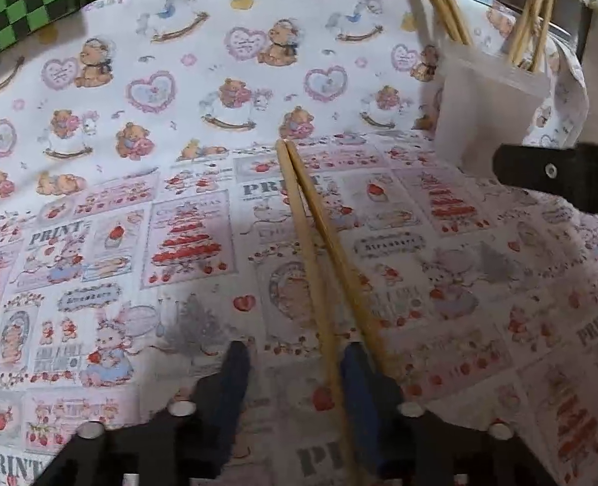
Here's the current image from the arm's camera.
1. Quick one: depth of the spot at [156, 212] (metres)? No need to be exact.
Depth: 0.19 m.
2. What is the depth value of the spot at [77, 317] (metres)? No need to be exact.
About 0.14 m.
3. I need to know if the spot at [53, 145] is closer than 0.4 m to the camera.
yes
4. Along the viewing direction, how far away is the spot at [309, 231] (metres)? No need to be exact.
The spot at [309, 231] sits about 0.18 m away.
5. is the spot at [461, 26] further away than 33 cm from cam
no
